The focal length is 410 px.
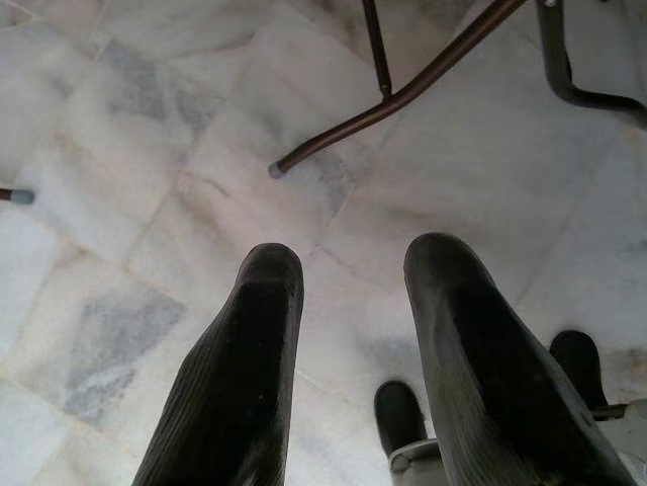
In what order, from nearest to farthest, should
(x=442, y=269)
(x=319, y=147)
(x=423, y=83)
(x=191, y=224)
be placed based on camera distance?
(x=442, y=269)
(x=423, y=83)
(x=319, y=147)
(x=191, y=224)

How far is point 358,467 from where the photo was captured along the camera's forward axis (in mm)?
638

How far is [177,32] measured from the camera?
790 millimetres

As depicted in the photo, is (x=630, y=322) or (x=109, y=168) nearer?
(x=630, y=322)

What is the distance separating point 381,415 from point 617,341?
38.5 cm

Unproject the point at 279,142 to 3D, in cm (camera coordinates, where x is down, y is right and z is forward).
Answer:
(-18.1, -8.3, 72.5)

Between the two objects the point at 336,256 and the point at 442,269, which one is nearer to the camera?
the point at 442,269

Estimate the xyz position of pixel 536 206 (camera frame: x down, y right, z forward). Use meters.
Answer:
(-0.064, 0.345, 0.674)

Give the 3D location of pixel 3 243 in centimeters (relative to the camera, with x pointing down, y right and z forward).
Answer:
(-0.3, -58.6, 74.1)

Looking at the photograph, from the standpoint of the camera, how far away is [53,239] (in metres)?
0.734

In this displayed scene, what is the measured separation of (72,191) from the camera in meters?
0.746

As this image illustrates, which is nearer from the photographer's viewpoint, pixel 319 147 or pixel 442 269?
pixel 442 269

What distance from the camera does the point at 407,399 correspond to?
62.7cm

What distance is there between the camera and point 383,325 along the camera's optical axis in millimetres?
666

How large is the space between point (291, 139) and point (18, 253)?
532 millimetres

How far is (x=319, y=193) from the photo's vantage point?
0.706 m

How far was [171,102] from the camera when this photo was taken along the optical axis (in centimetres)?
76.0

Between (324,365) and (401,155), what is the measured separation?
373 mm

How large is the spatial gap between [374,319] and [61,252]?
565 mm

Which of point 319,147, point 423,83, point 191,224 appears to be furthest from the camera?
point 191,224

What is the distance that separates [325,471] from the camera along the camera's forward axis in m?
0.641

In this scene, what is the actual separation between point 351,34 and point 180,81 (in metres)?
0.329

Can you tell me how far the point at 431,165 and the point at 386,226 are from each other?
0.129m
